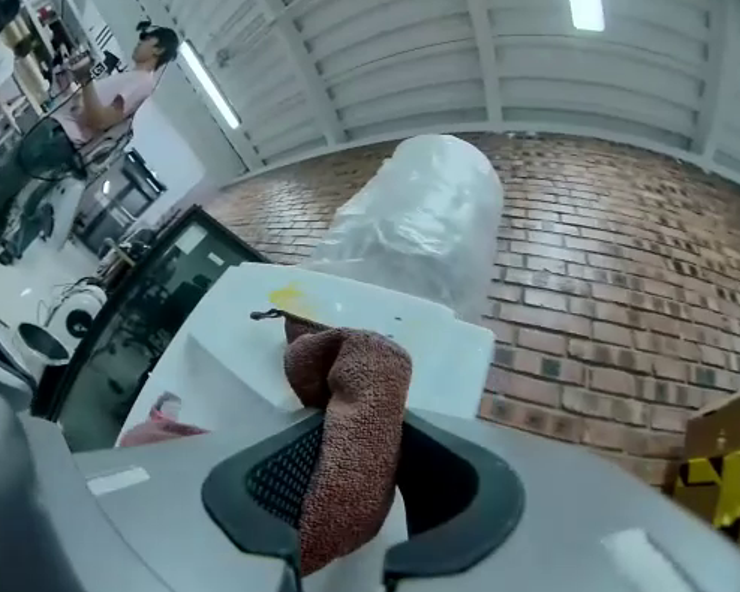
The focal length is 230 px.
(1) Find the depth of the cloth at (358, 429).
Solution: 7.6 centimetres
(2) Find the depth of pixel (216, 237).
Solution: 69.9 centimetres
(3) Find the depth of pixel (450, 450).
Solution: 6.4 centimetres
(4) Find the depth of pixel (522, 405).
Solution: 40.1 centimetres
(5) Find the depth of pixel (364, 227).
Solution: 27.4 centimetres
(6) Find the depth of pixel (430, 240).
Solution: 25.5 centimetres
